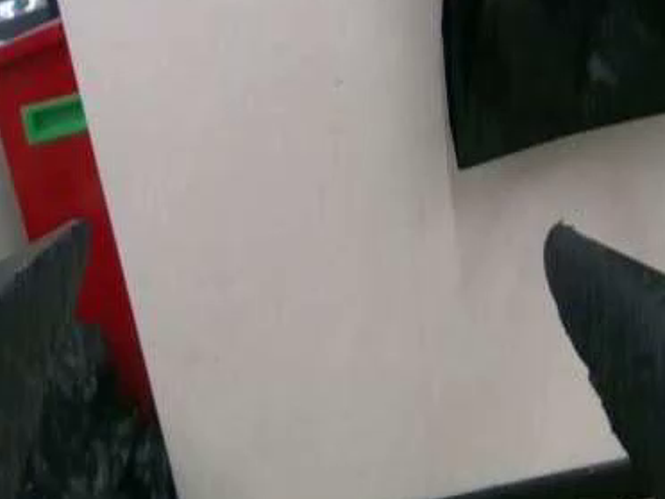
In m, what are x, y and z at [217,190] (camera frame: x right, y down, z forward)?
(-0.130, -0.050, 0.637)

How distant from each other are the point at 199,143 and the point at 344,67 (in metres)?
0.168

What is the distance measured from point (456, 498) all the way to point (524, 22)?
46.9 centimetres

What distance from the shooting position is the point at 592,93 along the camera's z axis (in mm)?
628

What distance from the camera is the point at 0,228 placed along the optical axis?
0.797 meters

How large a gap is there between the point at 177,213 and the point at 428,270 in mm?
296

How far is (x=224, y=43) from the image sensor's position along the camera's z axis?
1.946ft

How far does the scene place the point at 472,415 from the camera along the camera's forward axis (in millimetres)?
764

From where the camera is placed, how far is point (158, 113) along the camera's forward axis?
0.605m

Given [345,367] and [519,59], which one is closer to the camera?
[519,59]

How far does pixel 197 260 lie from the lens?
659 mm

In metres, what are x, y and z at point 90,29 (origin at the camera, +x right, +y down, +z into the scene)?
(-0.251, -0.171, 0.571)

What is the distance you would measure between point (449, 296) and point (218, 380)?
0.290 m

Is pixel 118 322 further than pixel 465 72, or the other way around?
pixel 118 322

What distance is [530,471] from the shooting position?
2.628 ft

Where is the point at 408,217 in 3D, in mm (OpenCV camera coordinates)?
(84, -28, 673)

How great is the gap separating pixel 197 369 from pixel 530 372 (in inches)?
16.32

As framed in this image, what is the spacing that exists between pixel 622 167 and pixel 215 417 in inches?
20.72

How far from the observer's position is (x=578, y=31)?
0.599 metres

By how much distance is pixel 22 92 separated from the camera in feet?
2.341

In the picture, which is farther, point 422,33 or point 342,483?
point 342,483
